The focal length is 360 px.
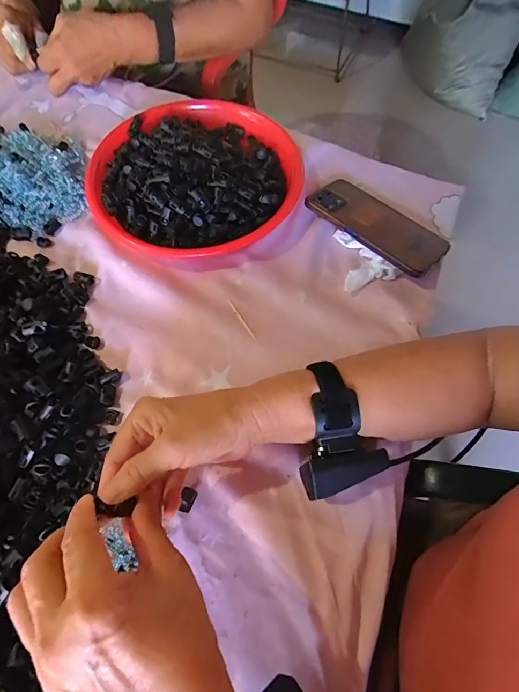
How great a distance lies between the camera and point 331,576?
0.290 m

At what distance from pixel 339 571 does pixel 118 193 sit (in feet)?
1.438

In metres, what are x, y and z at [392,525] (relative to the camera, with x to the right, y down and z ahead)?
(0.116, 0.156, 0.314)

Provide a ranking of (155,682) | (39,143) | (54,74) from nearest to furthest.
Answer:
(155,682), (39,143), (54,74)

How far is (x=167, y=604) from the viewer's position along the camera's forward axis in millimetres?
201

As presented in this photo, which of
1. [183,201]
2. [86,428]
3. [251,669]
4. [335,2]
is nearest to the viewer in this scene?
[251,669]

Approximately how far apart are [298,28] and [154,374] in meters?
2.043

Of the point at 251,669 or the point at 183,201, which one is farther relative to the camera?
the point at 183,201

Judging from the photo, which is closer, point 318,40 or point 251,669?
point 251,669

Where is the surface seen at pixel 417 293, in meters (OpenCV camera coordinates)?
(0.175, -0.058, 0.401)

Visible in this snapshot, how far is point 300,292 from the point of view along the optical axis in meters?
0.393

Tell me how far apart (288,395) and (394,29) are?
1.827m

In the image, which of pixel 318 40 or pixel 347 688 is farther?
pixel 318 40

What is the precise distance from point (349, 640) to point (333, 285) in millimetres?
317

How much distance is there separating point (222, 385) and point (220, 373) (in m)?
0.013

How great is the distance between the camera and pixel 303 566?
0.951ft

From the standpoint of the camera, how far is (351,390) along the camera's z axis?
287 mm

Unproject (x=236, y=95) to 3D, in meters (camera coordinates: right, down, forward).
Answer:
(-0.046, -0.503, 0.728)

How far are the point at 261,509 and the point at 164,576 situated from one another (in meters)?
0.113

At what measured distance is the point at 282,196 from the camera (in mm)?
444

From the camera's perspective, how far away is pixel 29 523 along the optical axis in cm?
29.0

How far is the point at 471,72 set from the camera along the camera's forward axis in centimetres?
123.9

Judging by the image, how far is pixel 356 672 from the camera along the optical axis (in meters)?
0.278
